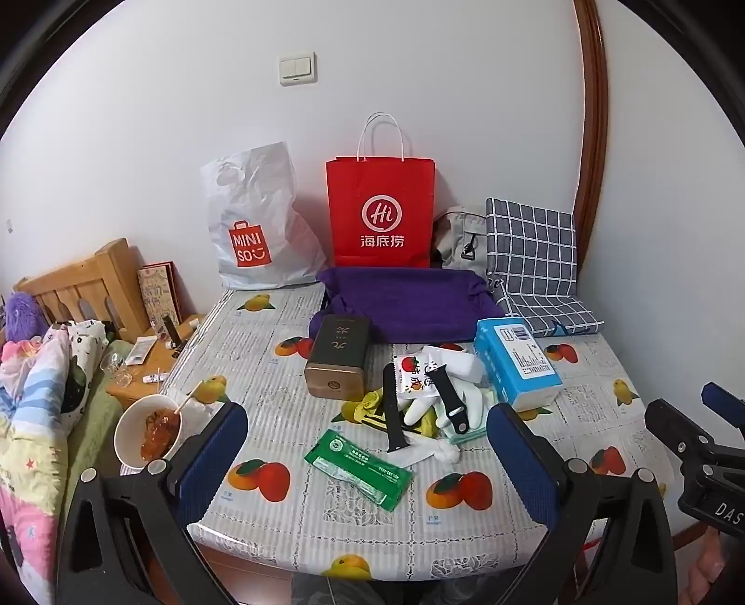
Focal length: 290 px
Tell me the distance from the camera to the yellow-green cloth near x=367, y=405. Give it in cm. A rough figure will do.
37

Tell me the distance from the camera to the dark tin box near x=338, y=358. Give it in cm. A rough figure will do.
38

Tell me the distance from the camera to the purple fabric tray near x=409, y=297. Give it in cm. A rough figure will do.
60

Tell me the distance from the camera to the tomato snack packet near x=411, y=374. Give it in cm. A rough figure will do.
36

Tell me the distance from the camera to the black watch strap near x=449, y=395. Give it in cm. A rough figure will do.
34

Tell me the distance from the camera to the blue tissue pack near x=517, y=362. Give it in cm. A rough figure will do.
37

Determine the length of the dark tin box near x=338, y=358. Give it in cm. A rough figure will do.
13

I need to know which is nearer the camera, the red paper bag near x=379, y=209 or the knotted white rag near x=444, y=449.
knotted white rag

